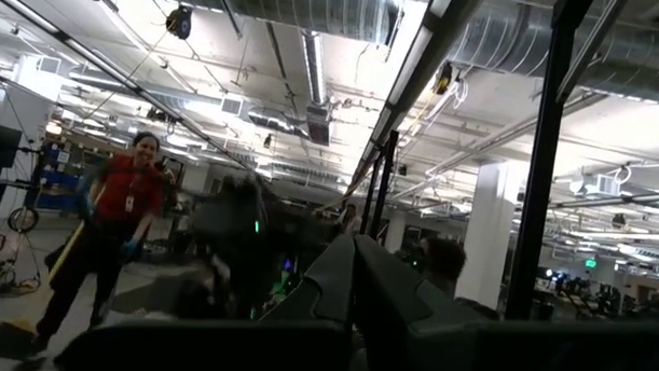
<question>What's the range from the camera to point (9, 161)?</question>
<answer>3.74 m.</answer>
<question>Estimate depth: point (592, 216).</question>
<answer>5.38 m.</answer>
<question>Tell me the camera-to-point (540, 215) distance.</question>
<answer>0.71 m.</answer>
